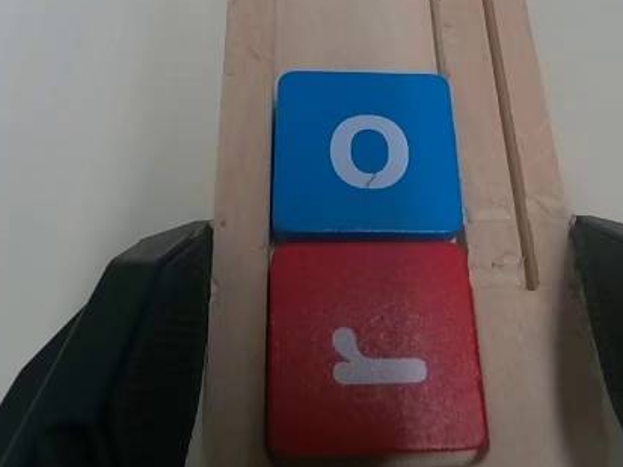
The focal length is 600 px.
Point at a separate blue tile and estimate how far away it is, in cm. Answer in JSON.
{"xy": [365, 151], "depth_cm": 10.1}
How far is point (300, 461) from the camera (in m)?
0.084
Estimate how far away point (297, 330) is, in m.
0.088
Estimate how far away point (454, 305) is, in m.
0.091
